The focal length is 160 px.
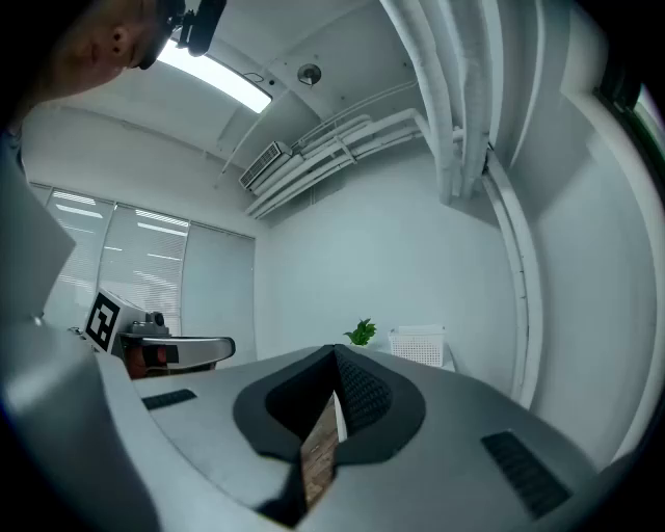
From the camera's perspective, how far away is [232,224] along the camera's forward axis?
2313 mm

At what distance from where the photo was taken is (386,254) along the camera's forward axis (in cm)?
153.7

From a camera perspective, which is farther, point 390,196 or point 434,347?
point 390,196

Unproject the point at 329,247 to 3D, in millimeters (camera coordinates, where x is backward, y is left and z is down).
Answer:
(-1964, 58, -222)

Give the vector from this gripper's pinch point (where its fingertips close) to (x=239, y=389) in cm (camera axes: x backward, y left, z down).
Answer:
(5.8, 3.3, -0.1)

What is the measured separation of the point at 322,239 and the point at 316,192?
2.705ft

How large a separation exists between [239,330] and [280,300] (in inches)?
31.83

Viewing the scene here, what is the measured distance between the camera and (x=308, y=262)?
2157 mm

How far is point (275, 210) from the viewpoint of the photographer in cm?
292.0

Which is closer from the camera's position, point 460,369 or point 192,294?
point 460,369

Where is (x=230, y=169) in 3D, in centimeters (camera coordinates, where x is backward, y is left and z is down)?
(-229.5, 192.0, -176.0)

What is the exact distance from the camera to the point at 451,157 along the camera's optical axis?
726mm

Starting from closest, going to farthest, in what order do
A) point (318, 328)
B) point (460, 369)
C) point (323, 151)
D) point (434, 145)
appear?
point (434, 145)
point (460, 369)
point (323, 151)
point (318, 328)

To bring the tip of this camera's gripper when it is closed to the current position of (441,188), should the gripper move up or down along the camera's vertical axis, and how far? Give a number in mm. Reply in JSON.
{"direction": "up", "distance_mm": 693}

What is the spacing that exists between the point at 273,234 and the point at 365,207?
1.841 meters

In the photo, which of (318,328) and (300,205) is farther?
(300,205)

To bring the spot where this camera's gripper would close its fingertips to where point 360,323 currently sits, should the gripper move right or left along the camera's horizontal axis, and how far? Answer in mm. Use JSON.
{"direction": "right", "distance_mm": 215}

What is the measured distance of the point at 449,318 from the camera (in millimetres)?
1113

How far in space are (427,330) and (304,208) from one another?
227.8 centimetres

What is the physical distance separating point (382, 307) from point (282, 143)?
2.209 metres

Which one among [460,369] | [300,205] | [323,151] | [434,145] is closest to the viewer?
[434,145]

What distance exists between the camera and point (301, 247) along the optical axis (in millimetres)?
2271

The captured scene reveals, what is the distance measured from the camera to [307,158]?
166.2 centimetres

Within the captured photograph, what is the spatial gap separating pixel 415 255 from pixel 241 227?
266.9 centimetres

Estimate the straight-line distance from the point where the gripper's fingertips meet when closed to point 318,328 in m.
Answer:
1.941

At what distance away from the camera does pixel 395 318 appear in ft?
4.541

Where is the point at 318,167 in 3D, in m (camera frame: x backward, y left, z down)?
(-1.756, 0.199, -1.217)
